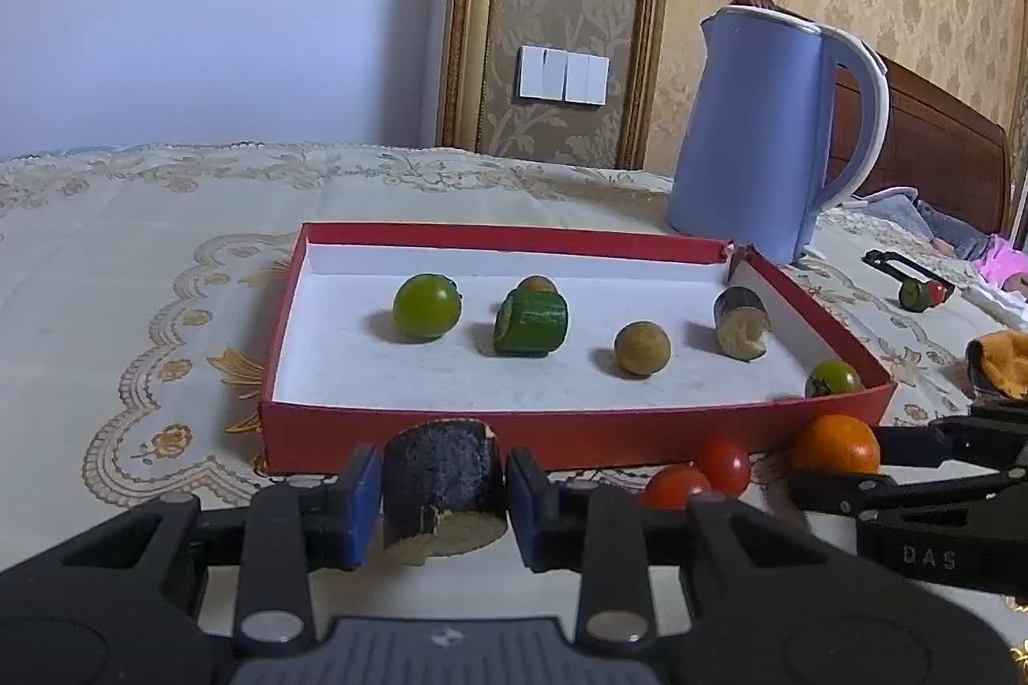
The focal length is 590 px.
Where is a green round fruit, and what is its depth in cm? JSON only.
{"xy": [429, 302], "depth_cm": 29.6}
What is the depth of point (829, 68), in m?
0.42
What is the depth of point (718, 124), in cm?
47.4
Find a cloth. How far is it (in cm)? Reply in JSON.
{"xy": [47, 348], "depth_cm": 26.7}
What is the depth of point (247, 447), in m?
0.22
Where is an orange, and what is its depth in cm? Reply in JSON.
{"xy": [832, 441], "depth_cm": 21.1}
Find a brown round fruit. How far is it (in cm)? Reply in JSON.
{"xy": [643, 348], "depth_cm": 28.7}
